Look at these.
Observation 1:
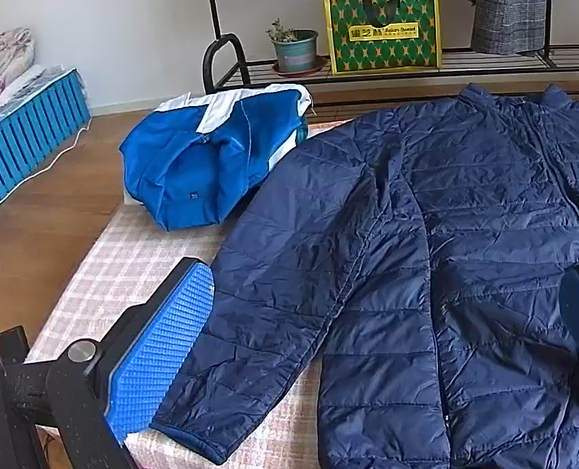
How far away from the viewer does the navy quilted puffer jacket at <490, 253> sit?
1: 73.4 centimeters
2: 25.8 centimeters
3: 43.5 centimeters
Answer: 3
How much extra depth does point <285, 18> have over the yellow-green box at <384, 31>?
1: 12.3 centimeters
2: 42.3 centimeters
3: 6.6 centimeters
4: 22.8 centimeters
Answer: 2
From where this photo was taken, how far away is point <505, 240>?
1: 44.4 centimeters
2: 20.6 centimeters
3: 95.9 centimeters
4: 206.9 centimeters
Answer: 1
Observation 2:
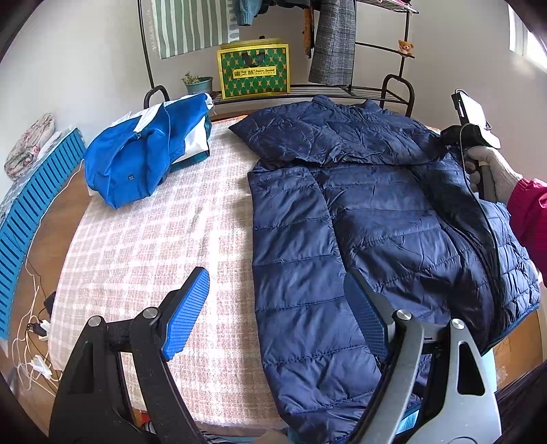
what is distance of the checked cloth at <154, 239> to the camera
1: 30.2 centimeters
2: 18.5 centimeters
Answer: 1
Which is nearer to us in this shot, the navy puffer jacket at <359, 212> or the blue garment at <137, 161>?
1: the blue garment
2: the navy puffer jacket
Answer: 2
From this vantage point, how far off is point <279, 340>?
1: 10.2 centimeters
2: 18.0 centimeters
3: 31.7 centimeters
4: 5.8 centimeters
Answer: 2
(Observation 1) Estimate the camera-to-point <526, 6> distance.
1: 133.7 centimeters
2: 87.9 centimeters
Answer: 2
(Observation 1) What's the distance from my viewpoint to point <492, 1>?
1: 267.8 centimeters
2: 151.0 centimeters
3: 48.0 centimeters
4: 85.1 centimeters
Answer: 4
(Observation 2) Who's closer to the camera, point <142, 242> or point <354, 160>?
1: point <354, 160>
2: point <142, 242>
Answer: 2
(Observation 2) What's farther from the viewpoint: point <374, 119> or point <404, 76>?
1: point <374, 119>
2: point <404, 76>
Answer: 2
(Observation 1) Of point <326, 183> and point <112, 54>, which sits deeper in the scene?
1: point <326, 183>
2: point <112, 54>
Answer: 2
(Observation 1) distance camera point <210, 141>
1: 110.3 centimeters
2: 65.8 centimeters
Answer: 2
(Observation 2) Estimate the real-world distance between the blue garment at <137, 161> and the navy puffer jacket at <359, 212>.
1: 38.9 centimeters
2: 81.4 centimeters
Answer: 1
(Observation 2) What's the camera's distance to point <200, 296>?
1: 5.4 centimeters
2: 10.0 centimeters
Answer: 2
